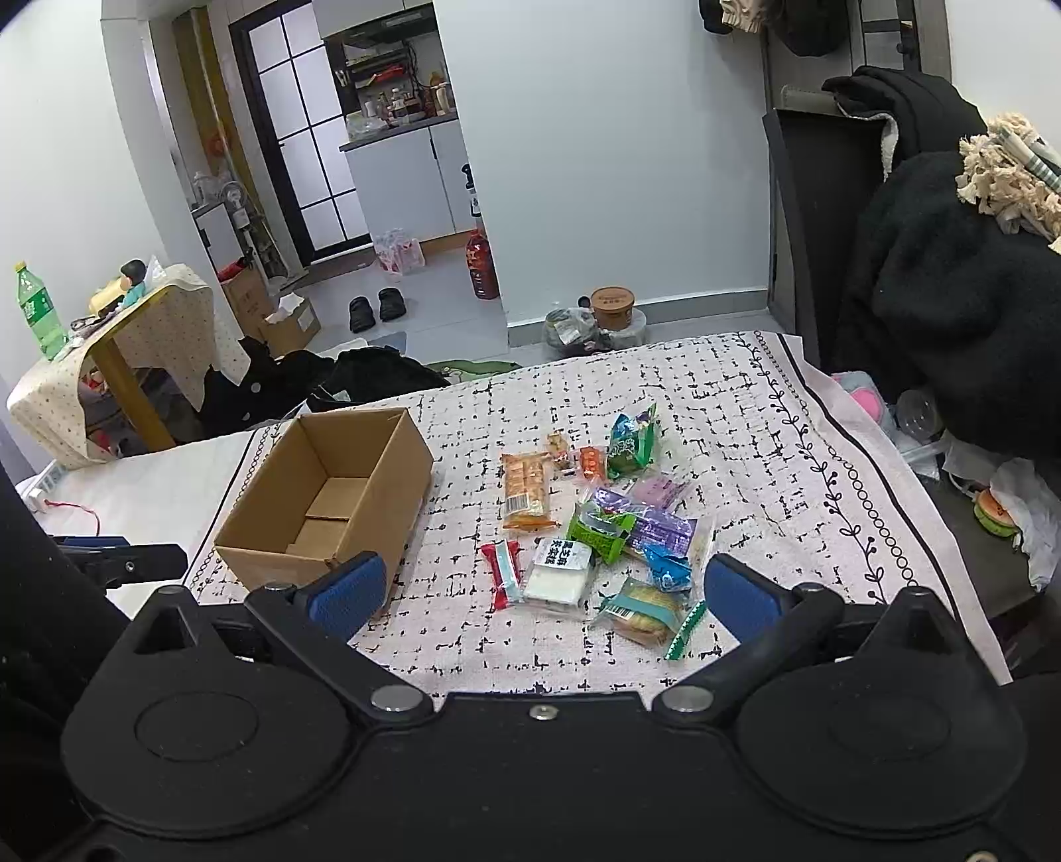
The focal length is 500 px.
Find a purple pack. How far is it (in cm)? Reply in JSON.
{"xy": [657, 528], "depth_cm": 41.0}
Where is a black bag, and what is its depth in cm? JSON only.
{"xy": [366, 375], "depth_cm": 130.9}
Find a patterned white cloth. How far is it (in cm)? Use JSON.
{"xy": [812, 495], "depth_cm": 40.7}
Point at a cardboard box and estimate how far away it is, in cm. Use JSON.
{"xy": [344, 483], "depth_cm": 57.8}
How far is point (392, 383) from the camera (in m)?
1.335
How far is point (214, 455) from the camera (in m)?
0.698
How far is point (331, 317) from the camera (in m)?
2.256
